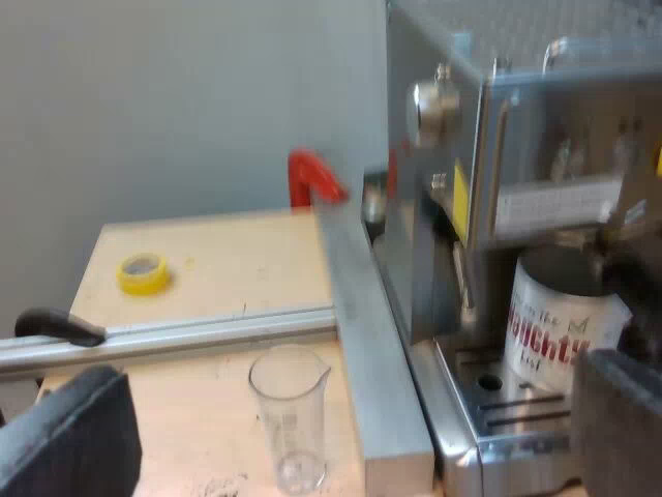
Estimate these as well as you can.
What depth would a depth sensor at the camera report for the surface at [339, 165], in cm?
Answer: 94.8 cm
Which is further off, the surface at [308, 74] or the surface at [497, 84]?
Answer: The surface at [308, 74]
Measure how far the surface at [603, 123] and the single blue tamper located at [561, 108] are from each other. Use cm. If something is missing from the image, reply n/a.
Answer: n/a
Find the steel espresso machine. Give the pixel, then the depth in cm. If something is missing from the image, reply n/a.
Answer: [485, 124], 30.7 cm
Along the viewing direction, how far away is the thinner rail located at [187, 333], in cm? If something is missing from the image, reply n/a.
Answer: 61.0 cm
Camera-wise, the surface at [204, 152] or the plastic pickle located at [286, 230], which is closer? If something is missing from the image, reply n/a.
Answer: n/a
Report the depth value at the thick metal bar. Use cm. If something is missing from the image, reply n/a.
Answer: 58.3 cm
